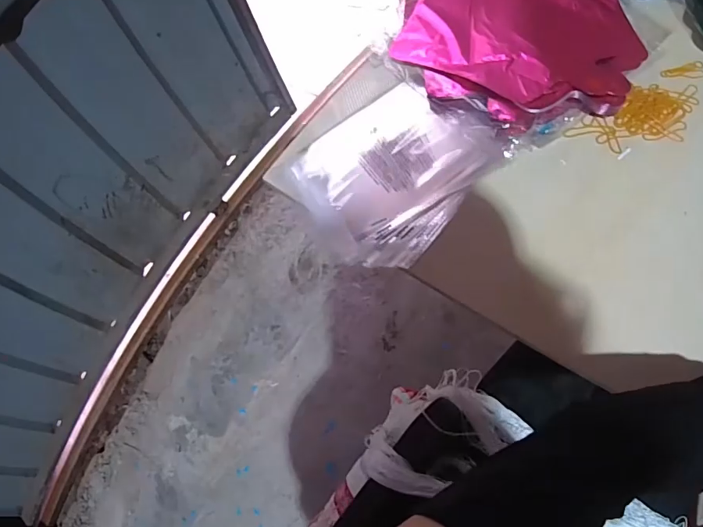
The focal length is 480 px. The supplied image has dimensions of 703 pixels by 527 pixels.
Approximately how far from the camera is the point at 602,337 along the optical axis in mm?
341

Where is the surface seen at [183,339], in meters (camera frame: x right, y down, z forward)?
(-0.528, 0.231, 1.411)

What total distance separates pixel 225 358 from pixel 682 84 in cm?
127.0

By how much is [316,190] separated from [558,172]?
0.22m

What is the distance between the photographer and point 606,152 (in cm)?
39.2

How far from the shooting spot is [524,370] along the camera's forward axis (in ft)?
1.70

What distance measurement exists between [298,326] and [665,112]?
1.08 m

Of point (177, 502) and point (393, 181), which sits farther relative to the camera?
point (177, 502)

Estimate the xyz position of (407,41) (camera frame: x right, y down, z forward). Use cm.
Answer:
(4.9, -23.2, 46.3)

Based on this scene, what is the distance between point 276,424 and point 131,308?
584 millimetres

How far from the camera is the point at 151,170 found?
123.5 centimetres

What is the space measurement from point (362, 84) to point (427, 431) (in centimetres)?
37.7

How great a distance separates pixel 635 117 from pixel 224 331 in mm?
1229

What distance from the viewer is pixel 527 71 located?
0.40m

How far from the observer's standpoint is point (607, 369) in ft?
1.09

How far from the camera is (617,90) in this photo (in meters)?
0.38

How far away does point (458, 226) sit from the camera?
409mm

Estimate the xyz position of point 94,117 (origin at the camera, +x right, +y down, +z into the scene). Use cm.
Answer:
(-64.5, -32.8, 100.3)

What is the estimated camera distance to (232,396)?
1305mm
